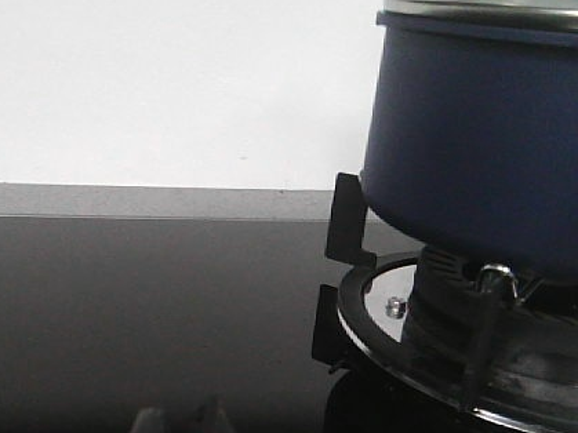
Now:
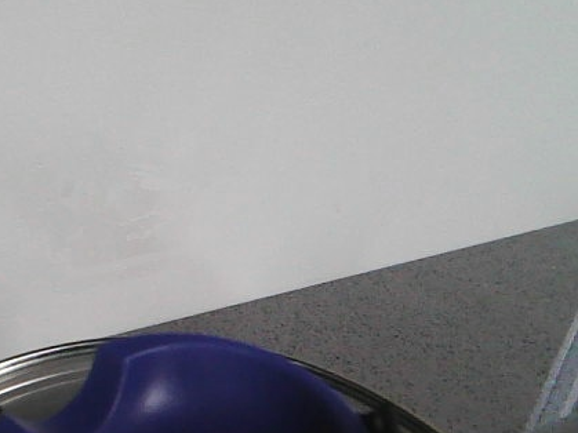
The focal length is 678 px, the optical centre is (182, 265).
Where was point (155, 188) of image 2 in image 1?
hidden
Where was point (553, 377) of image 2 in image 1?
out of view
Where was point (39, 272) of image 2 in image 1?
hidden
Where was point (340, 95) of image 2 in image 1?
out of view
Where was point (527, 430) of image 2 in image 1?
out of view
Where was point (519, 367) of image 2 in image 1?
out of view
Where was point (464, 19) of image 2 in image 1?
out of view
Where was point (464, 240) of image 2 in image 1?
out of view
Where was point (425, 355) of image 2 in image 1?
out of view
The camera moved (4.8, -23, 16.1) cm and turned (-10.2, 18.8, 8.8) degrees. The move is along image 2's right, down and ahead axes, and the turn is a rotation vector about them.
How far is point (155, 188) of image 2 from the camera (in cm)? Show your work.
Same point in image 1: hidden, so can't triangulate
Estimated depth ≈ 39.1 cm
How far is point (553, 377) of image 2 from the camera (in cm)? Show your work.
Same point in image 1: out of view, so can't triangulate
Estimated depth ≈ 41.7 cm
